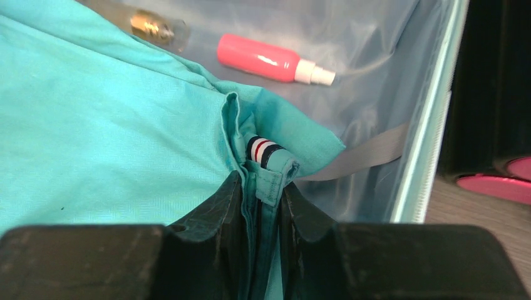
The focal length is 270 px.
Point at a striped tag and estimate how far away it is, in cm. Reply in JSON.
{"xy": [262, 147], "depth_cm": 13.1}
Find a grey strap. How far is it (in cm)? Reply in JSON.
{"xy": [379, 151], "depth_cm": 18.5}
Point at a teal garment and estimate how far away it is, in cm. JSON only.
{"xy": [128, 128], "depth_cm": 16.8}
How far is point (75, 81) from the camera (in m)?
0.17
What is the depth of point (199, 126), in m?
0.16
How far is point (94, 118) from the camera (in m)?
0.17
